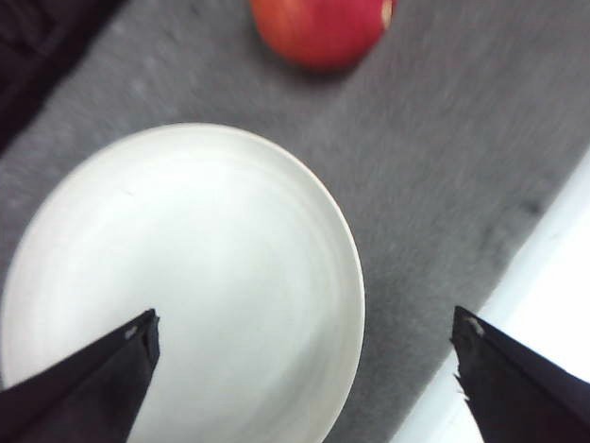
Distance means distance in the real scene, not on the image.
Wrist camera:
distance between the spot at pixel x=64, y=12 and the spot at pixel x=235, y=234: 0.194 metres
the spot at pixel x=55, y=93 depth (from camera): 0.309 metres
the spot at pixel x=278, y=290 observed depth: 0.244 metres
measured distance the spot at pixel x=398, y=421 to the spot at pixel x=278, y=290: 0.092 metres
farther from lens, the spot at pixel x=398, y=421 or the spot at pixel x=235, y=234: The spot at pixel x=235, y=234
